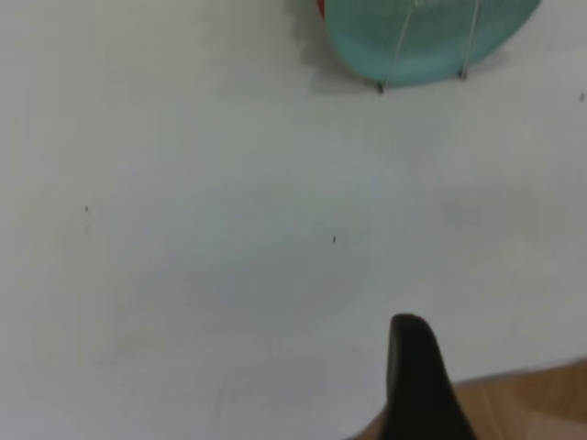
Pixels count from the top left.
how far apart pixel (x=323, y=154) and pixel (x=426, y=175)
Answer in inches.

~4.0 inches

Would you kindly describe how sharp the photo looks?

The photo looks soft and slightly blurry.

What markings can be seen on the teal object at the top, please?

Thin, pale lines across it.

How far apart are the point located at (x=421, y=41) and the point located at (x=400, y=50) in real space, point to point in inches?

Just about 0.8 inches.

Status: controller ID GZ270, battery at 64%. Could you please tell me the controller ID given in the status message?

GZ270

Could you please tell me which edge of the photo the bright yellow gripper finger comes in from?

The bottom edge, but it's black.

Need depth of the point located at (x=421, y=41) from the camera. Answer in inches.

21.4 inches.

